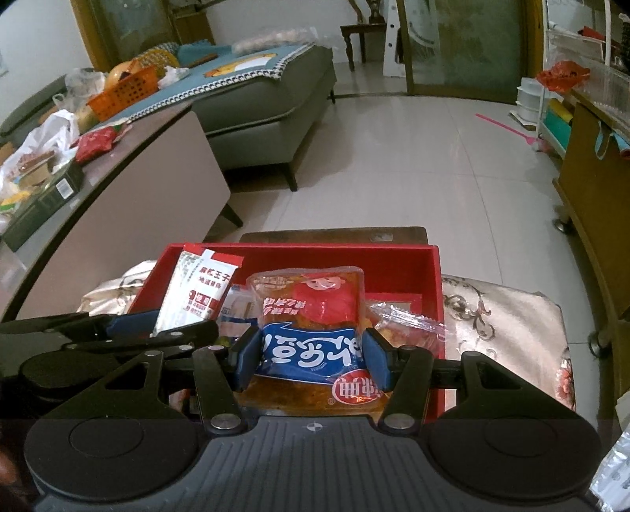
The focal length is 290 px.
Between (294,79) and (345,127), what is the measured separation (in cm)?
55.8

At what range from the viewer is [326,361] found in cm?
12.5

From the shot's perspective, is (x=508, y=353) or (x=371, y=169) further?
(x=371, y=169)

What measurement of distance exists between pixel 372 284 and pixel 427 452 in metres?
0.241

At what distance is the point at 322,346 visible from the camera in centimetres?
12.9

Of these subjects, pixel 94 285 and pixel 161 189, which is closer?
pixel 94 285

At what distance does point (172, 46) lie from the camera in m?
1.133

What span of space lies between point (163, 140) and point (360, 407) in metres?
0.603

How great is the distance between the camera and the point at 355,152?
3.357 ft

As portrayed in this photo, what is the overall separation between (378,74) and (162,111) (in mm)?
1785

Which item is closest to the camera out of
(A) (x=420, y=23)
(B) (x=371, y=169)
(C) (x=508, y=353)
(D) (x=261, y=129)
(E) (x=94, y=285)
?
(C) (x=508, y=353)

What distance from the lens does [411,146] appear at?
996 mm

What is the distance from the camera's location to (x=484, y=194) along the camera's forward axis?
2.479 feet

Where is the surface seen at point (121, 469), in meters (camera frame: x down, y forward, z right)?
(0.036, 0.035, -0.035)

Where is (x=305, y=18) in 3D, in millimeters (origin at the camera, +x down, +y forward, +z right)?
(-2340, 2038, -82)

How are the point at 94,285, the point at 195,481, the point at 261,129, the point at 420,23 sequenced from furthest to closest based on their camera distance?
the point at 420,23 → the point at 261,129 → the point at 94,285 → the point at 195,481

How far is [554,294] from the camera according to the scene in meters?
0.499

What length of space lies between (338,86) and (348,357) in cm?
196.3

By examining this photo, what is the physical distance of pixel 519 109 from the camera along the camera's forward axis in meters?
1.011

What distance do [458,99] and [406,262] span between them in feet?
5.045

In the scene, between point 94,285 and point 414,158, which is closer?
point 94,285

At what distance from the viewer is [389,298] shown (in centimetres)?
28.6

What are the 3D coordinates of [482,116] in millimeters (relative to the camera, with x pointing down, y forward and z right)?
(-718, 1105, 808)
